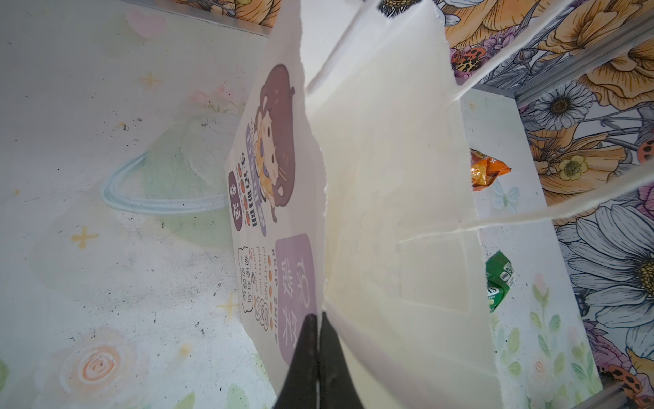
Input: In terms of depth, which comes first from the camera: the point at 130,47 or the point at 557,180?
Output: point at 130,47
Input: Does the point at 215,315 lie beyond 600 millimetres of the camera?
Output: No
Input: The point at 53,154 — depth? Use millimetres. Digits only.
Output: 278
